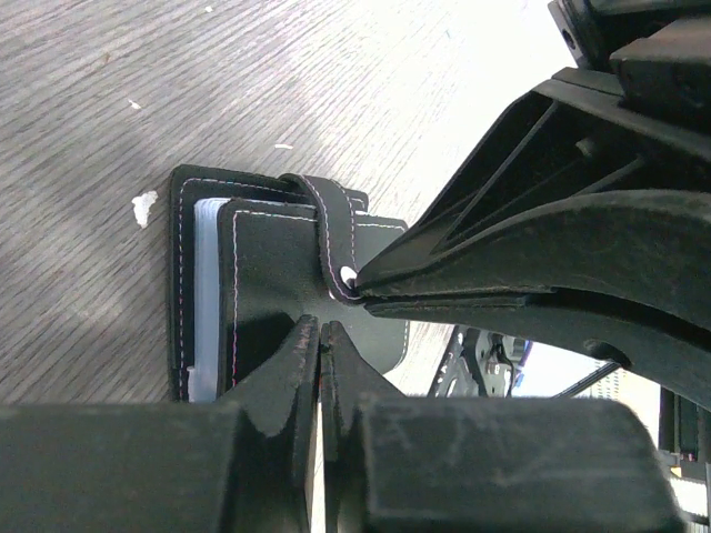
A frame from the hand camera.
Comparing how far the spot at pixel (237, 302) and the spot at pixel (590, 341) are from the camera, the farther is the spot at pixel (237, 302).
Comparing how far the spot at pixel (153, 97) and the spot at pixel (444, 43) are from the camera, the farther is the spot at pixel (444, 43).
From where the picture was taken, the spot at pixel (132, 158) is about 4.9 inches away.
Taking depth into account, the spot at pixel (153, 97) and the spot at pixel (132, 158) are 0.8 inches apart.
The depth of the spot at pixel (91, 319) is 4.5 inches.
